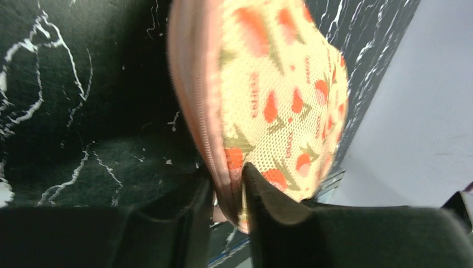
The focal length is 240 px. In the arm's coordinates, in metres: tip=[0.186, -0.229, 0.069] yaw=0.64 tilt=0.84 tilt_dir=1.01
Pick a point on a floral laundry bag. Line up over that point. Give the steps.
Floral laundry bag: pixel (258, 68)
Going straight down, the gripper lands at: (175, 130)
Offset right in the image ≈ 0.033 m
Offset up in the image ≈ 0.051 m
Image right, in the arm's axes = (cos(yaw), sin(yaw)) = (cos(0.64), sin(0.64)) = (0.802, 0.597)
Image up, in the arm's axes = (-sin(yaw), cos(yaw)) = (-0.597, 0.802)
Move = offset right × image right + offset up × image up = 0.033 × (0.802, 0.597) + 0.051 × (-0.597, 0.802) = (-0.004, 0.061) m
New position = tip + move = (0.186, -0.229) + (-0.004, 0.061) = (0.182, -0.168) m
Length of the move = √((-0.004)² + 0.061²) = 0.061 m
Already lined up (within 0.02 m)? 0.061 ≥ 0.02, so no
